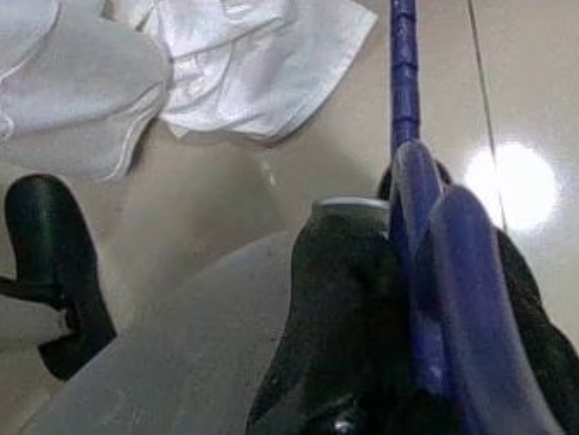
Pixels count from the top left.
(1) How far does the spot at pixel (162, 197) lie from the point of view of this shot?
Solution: 64.5 centimeters
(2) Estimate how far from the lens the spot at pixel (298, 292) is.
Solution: 7.5 centimeters
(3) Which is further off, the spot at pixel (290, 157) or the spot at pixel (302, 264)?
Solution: The spot at pixel (290, 157)
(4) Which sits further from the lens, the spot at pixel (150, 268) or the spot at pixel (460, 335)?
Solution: The spot at pixel (150, 268)
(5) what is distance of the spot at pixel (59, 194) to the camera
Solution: 63.3 centimeters
